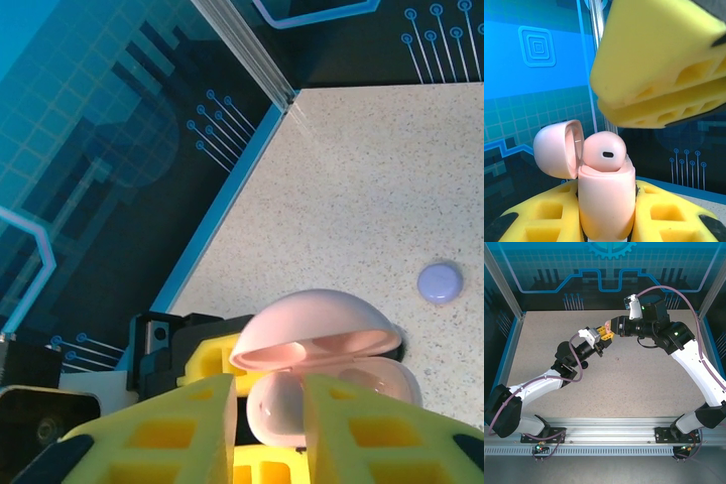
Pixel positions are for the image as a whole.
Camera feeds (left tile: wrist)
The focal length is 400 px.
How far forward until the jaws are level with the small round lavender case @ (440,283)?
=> 33 centimeters
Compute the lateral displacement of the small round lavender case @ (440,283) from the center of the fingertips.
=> right 20 centimeters
